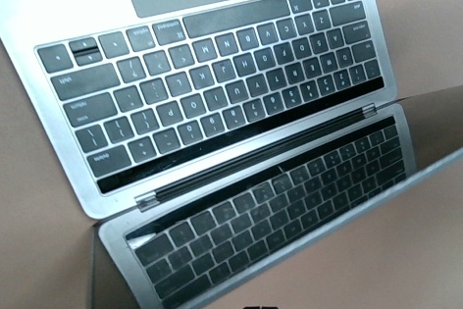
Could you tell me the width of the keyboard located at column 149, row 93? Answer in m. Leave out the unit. 0.102
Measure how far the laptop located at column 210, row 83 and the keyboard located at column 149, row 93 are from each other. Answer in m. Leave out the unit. 0.047
